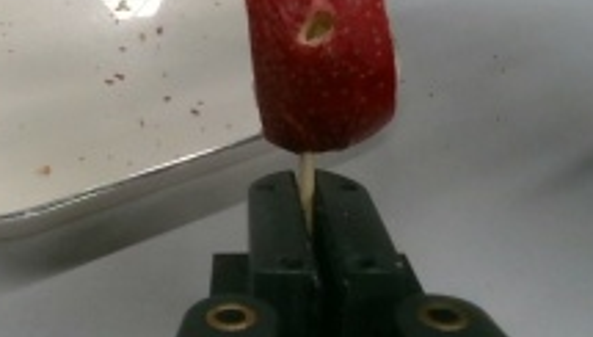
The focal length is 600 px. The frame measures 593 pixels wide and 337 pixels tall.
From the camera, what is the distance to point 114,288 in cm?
12.9

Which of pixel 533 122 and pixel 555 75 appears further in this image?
pixel 555 75

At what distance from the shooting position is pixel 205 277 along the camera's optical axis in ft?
0.45

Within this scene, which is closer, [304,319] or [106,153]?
[304,319]

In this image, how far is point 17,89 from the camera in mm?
151

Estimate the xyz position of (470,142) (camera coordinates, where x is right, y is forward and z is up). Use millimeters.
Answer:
(56, 202, 8)

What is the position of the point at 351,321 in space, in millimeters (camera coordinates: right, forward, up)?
(7, 74, -19)

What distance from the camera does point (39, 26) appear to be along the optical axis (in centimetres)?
16.8

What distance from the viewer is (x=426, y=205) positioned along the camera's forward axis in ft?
0.58

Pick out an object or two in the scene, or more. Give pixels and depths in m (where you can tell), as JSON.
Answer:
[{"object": "shallow white tray", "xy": [1, 37], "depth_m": 0.161}, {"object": "thin wooden skewer", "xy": [304, 178]}]

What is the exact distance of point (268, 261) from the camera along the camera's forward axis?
79 mm

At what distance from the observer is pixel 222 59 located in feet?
0.60

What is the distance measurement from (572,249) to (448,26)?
0.10 m

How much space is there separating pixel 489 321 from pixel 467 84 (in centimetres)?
16.4

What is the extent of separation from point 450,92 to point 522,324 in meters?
0.09

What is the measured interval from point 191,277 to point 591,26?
0.23 meters

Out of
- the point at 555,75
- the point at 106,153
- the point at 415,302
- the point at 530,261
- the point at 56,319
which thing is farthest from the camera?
the point at 555,75

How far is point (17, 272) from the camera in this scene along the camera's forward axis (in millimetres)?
124
